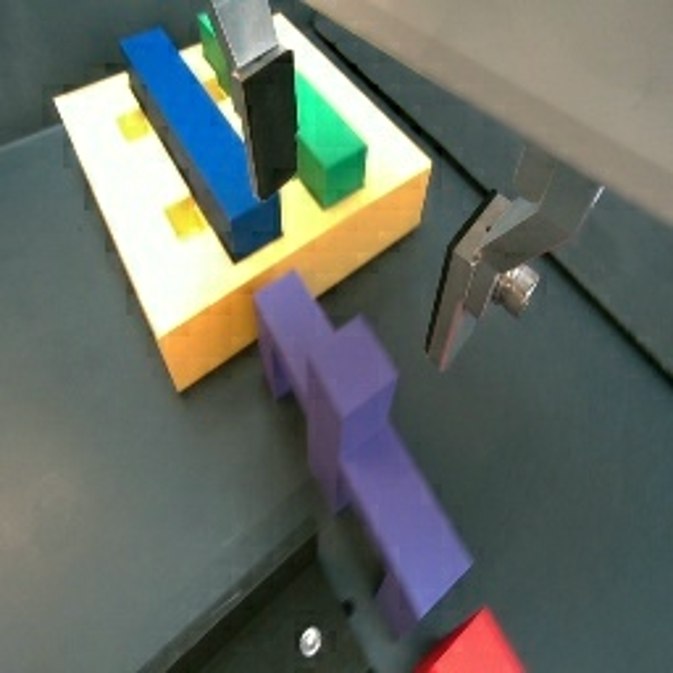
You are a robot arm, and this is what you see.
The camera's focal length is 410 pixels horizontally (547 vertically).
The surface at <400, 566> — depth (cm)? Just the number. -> 17.9
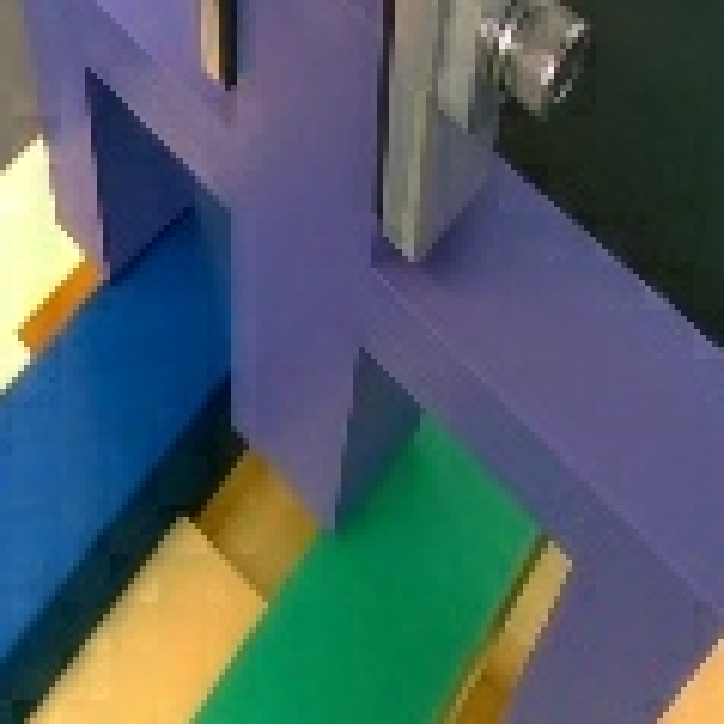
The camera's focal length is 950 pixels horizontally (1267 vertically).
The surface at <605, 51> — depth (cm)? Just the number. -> 28.9
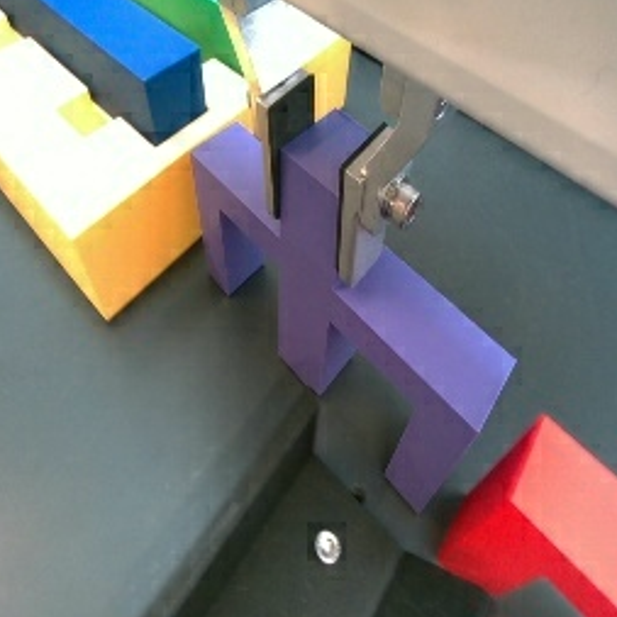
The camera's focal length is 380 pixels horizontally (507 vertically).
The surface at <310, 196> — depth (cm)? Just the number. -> 13.6
